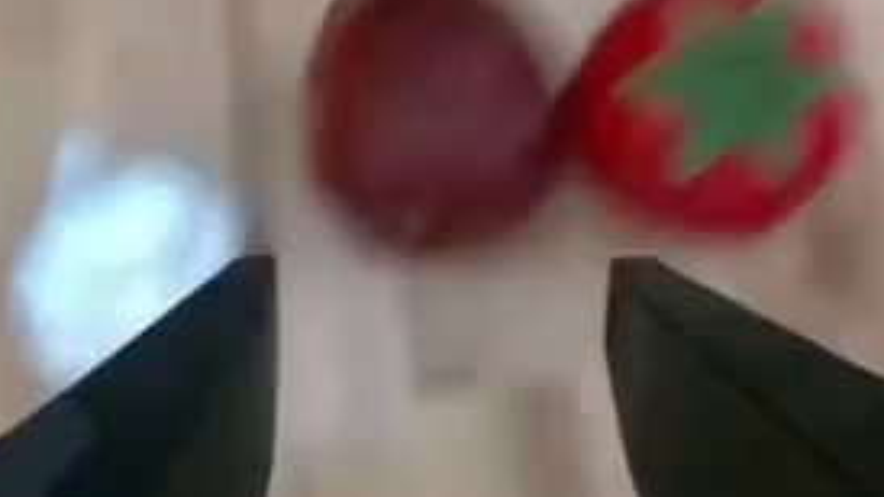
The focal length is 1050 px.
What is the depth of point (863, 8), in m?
0.308
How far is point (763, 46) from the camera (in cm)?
23.8
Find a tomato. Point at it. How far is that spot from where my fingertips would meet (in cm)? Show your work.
Where the fingertips would meet: pixel (472, 312), depth ≈ 10.9 cm
Tomato: pixel (714, 104), depth ≈ 23.7 cm
Ahead = object depth − fingertip depth = 23.7 − 10.9 = 12.8 cm
Right of the fingertips ≈ 6.7 cm
Down from the fingertips ≈ -2.5 cm
Total distance = √(ahead² + right² + down²) = √(12.8² + 6.7² + (-2.5)²) = 14.7 cm
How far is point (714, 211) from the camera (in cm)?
24.3
